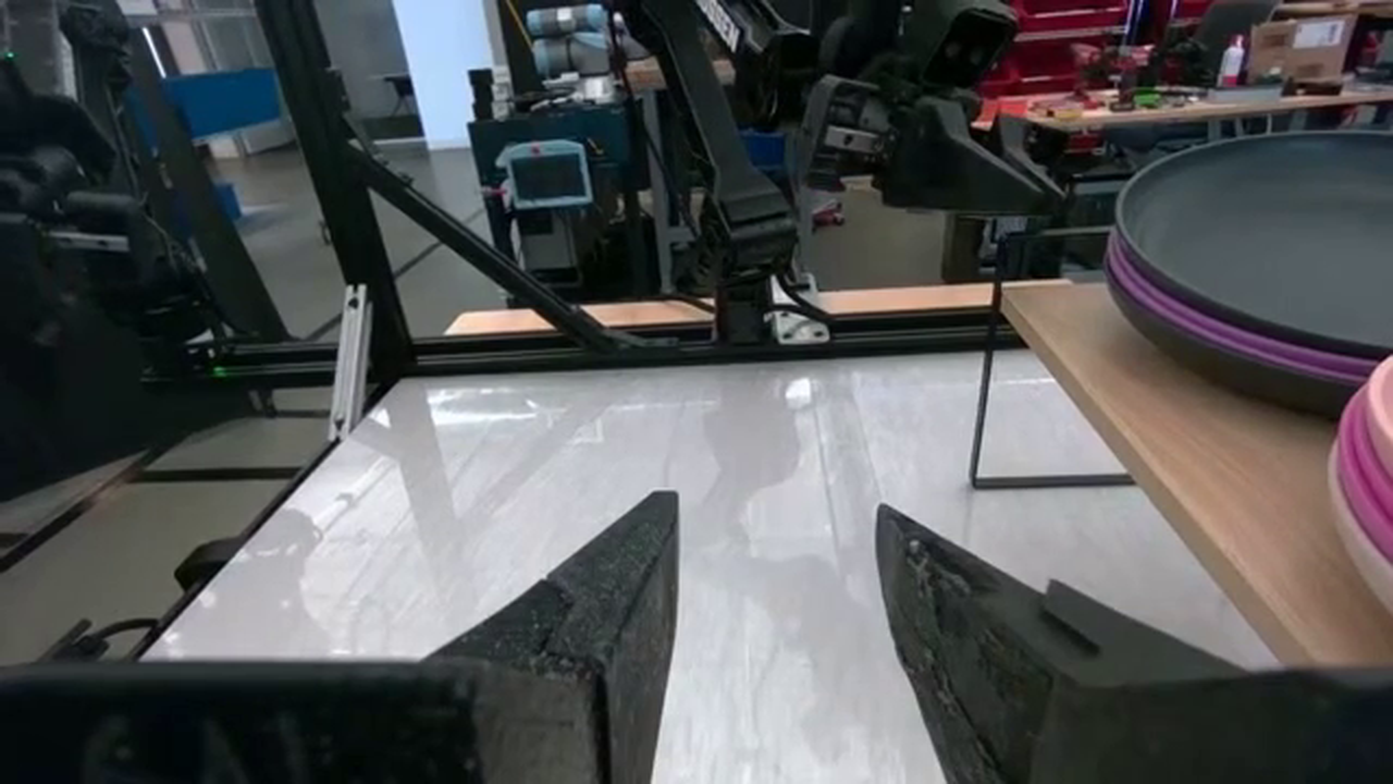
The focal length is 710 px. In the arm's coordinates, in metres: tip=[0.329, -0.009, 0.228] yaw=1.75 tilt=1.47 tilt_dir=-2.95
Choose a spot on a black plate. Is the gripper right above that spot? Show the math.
Black plate: pixel (1254, 216)
Spot straight below the gripper: below the picture
Offset right in the picture ≈ 0.267 m
Offset up in the picture ≈ 0.267 m
Picture right, in the arm's axes = (cos(yaw), sin(yaw)) = (cos(1.75), sin(1.75)) = (-0.178, 0.984)
Picture up, in the arm's axes = (-sin(yaw), cos(yaw)) = (-0.984, -0.178)
Move = offset right × picture right + offset up × picture up = 0.267 × (-0.178, 0.984) + 0.267 × (-0.984, -0.178) = (-0.310, 0.215) m
Goal = tip + move = (0.329, -0.009) + (-0.310, 0.215) = (0.019, 0.206) m
Length of the move = √((-0.310)² + 0.215²) = 0.377 m
Lined up (within 0.02 m)? 0.377 ≥ 0.02, so no
